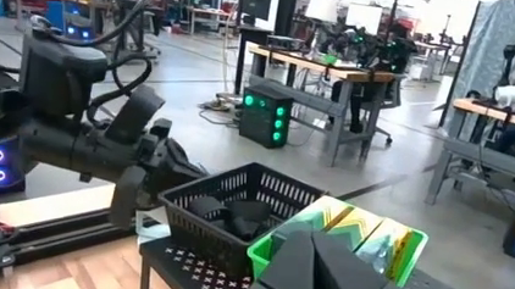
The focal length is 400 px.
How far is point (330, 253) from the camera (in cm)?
9.0
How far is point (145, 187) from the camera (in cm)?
42.4
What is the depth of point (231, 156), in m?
3.272
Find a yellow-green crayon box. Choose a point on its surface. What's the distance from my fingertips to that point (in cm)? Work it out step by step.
Where the fingertips would meet: at (314, 248), depth ≈ 10.9 cm
Yellow-green crayon box: at (355, 227), depth ≈ 35.2 cm
Ahead = object depth − fingertip depth = 35.2 − 10.9 = 24.3 cm
Right of the fingertips ≈ 6.0 cm
Down from the fingertips ≈ 2.2 cm
Total distance = √(ahead² + right² + down²) = √(24.3² + 6.0² + 2.2²) = 25.1 cm
